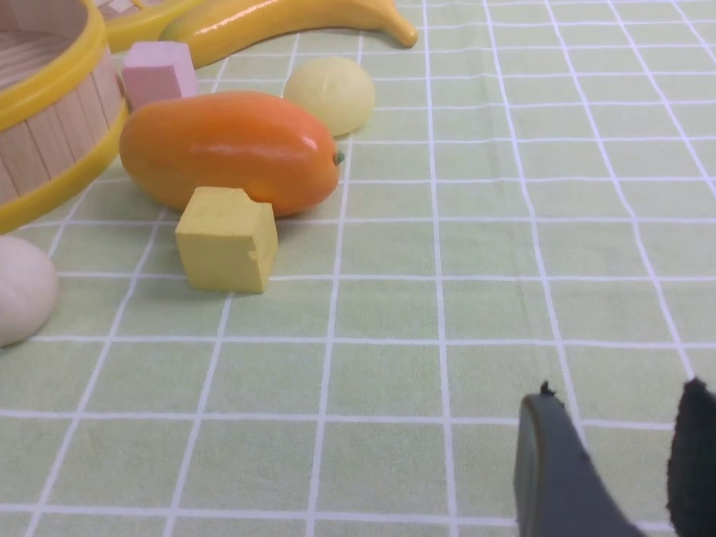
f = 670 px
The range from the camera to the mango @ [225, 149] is 30.9 cm.
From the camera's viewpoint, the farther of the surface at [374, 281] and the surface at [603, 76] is the surface at [603, 76].
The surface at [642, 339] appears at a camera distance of 27.6 cm.
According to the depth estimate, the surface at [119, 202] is 36.3 cm from the camera.
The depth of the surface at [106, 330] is 29.8 cm.
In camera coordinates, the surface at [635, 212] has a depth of 33.5 cm.
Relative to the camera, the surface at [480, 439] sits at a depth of 24.6 cm.
